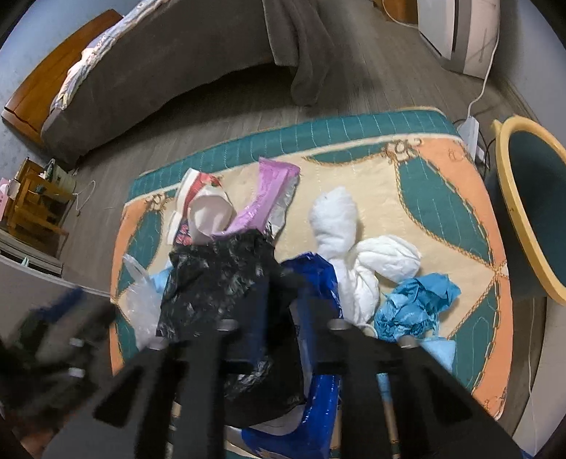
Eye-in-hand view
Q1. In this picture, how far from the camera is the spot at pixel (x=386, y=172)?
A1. 8.1 in.

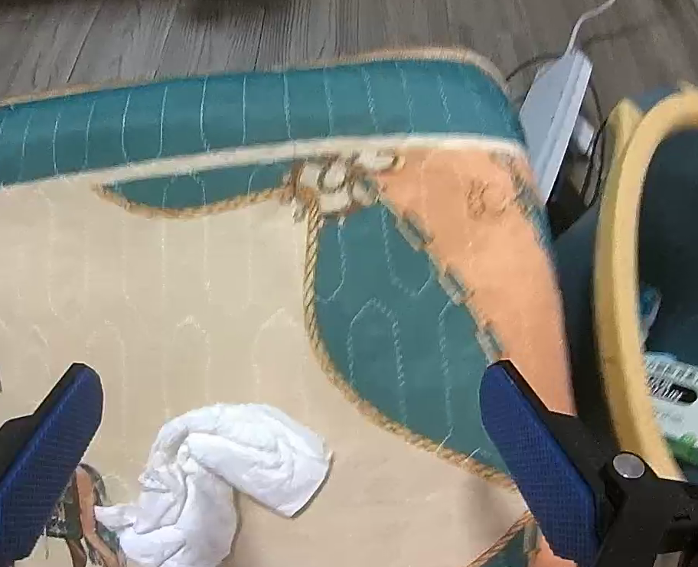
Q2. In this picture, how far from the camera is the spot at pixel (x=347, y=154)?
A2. 7.8 in.

